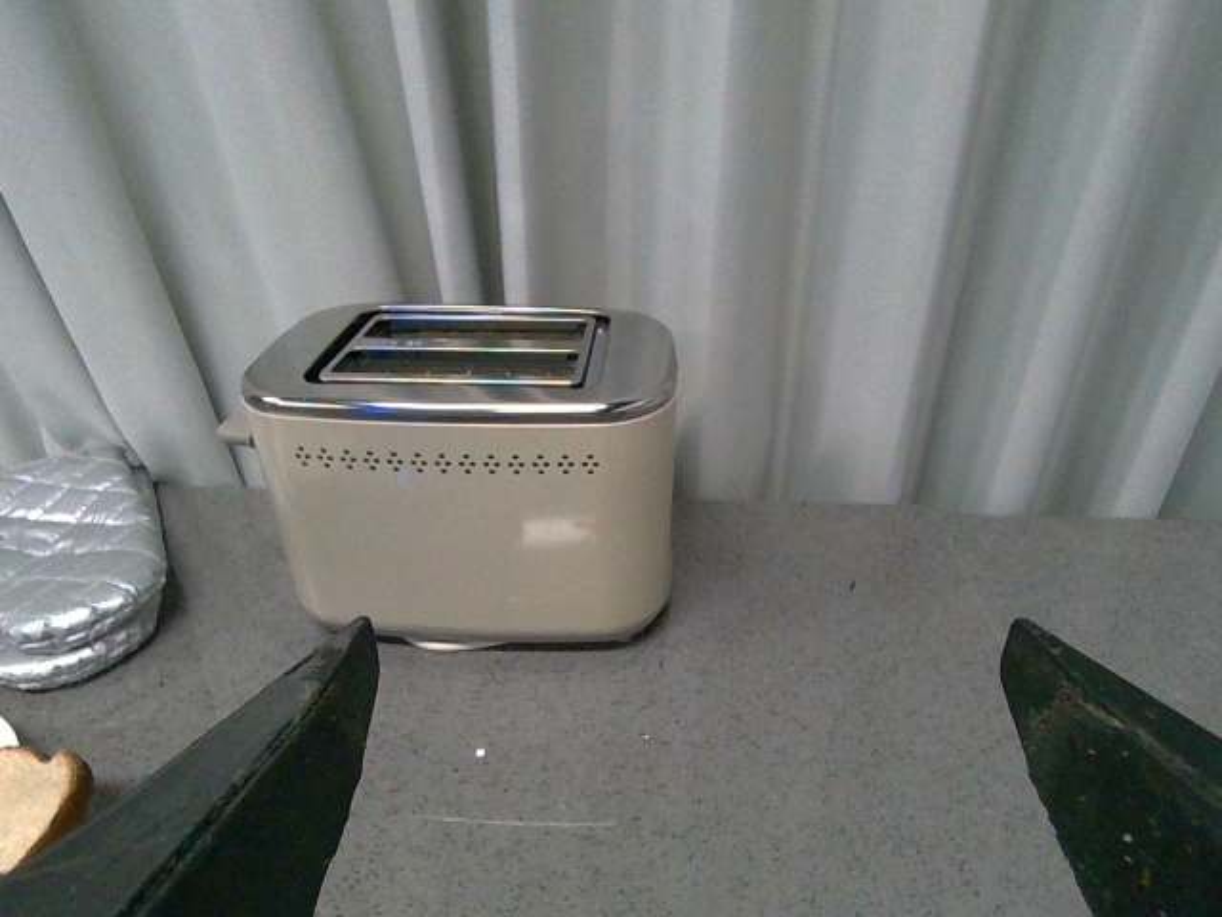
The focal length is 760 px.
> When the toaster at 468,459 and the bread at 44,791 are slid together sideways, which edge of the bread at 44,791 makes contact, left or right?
Right.
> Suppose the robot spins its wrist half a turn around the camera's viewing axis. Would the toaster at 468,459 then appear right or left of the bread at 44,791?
Left.
